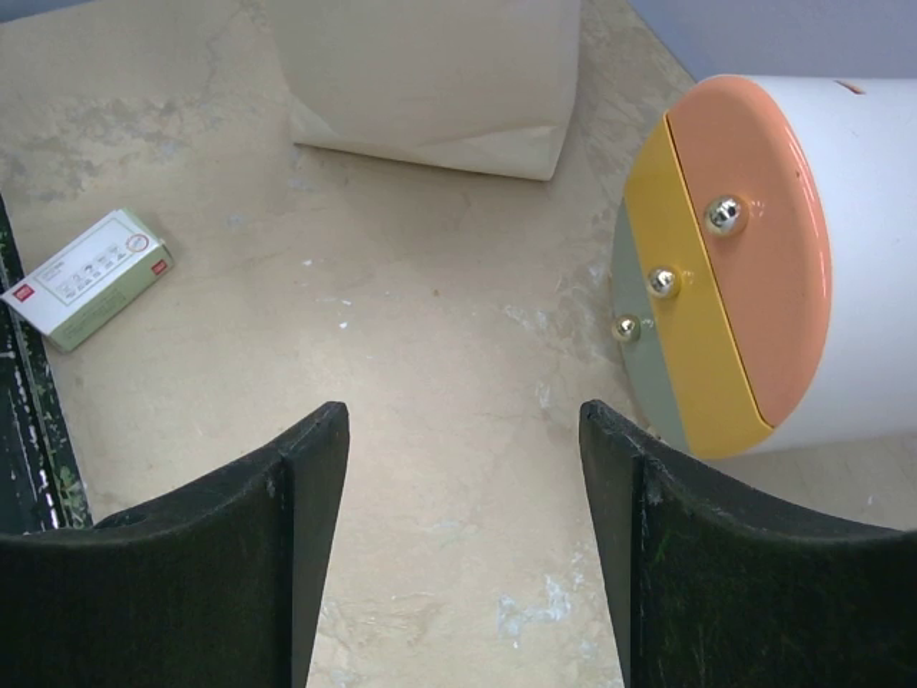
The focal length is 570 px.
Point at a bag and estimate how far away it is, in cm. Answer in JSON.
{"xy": [463, 85], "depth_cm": 45.3}
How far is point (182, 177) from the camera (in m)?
0.536
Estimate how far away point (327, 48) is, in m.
0.446
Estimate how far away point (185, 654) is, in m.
0.068
